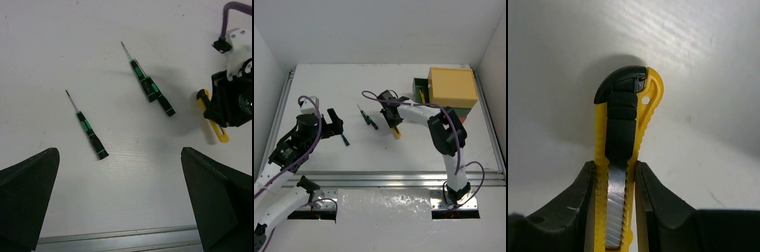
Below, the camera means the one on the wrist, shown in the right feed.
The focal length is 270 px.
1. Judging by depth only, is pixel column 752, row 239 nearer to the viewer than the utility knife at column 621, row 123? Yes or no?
Yes.
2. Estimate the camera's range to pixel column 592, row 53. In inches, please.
5.4 inches.
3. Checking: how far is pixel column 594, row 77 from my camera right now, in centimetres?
14.2 centimetres.
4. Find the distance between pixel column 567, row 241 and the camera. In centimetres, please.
6.3 centimetres.
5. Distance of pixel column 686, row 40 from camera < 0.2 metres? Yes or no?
Yes.
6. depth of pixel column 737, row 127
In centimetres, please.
17.4 centimetres.
